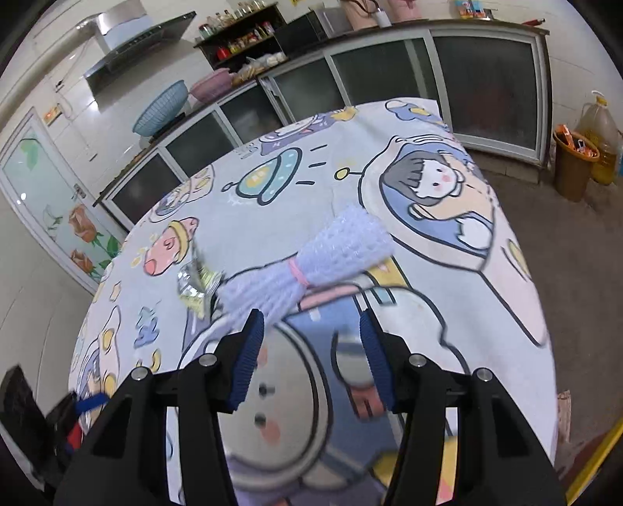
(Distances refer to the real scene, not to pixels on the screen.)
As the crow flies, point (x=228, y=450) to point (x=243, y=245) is 9.0 inches.
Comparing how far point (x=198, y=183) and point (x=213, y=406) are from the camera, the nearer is point (x=213, y=406).
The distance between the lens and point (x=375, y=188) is 10.1 inches.
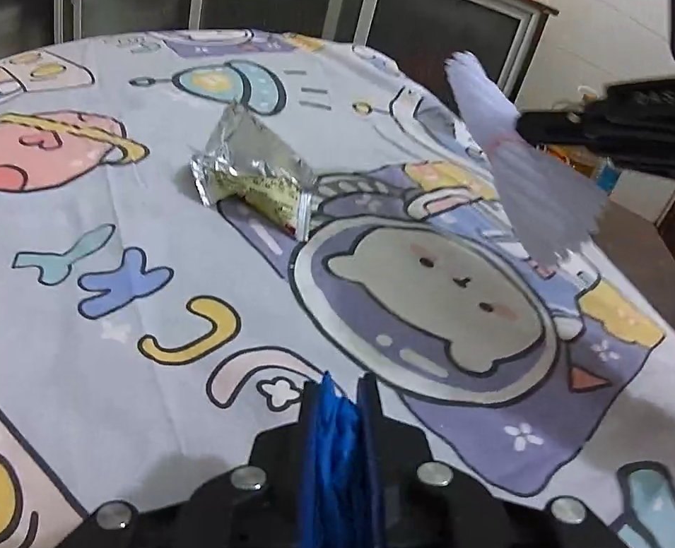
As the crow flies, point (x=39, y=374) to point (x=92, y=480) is 2.3 inches.
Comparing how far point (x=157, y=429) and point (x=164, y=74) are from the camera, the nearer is point (x=157, y=429).
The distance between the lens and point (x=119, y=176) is 10.9 inches.
